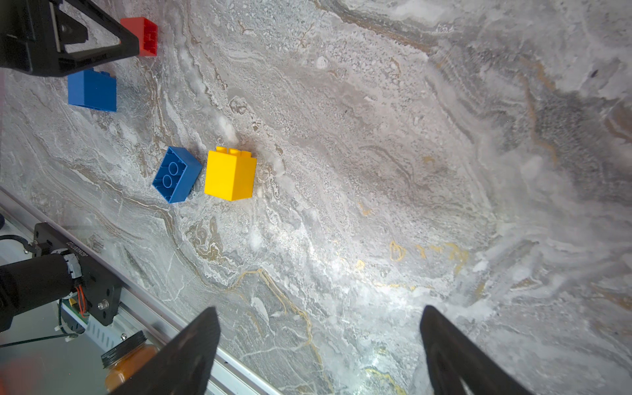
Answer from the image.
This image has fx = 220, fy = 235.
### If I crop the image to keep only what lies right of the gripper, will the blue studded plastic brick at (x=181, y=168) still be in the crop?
No

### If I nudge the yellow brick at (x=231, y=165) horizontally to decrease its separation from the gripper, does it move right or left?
Right

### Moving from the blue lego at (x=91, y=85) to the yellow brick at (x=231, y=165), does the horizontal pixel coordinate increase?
Yes

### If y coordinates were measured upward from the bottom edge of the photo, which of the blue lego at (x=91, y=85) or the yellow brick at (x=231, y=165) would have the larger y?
The blue lego

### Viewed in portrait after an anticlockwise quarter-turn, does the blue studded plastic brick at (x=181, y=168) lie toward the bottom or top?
Bottom

